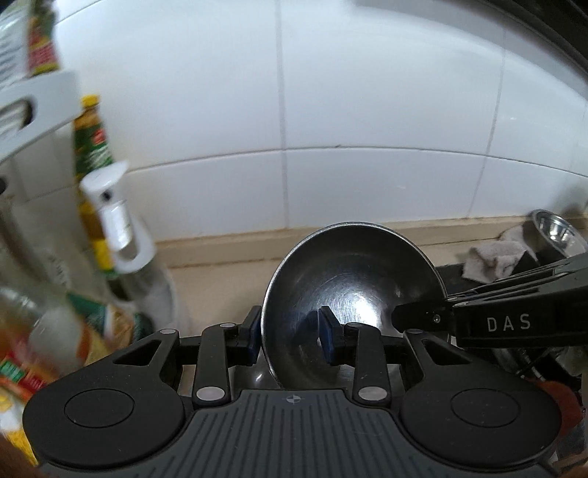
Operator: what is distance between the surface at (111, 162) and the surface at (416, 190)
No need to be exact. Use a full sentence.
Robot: Measured point to point, the surface at (111, 162) and the surface at (416, 190) are 0.41 m apart.
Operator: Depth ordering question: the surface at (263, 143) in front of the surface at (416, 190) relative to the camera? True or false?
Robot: true
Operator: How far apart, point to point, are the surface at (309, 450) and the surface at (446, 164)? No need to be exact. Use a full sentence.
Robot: The real-world distance between the surface at (309, 450) and the surface at (446, 164) is approximately 0.42 m.
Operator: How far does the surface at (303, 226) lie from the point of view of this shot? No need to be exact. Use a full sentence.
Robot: From the viewpoint of this photo, the surface at (303, 226) is 0.40 m away.
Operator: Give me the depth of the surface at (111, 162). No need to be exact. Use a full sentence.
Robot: The z-distance from the camera to the surface at (111, 162) is 0.26 m.
